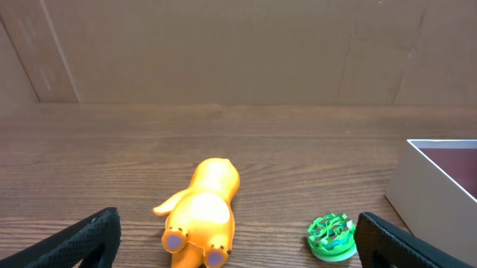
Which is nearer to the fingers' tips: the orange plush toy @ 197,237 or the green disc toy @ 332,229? The orange plush toy.
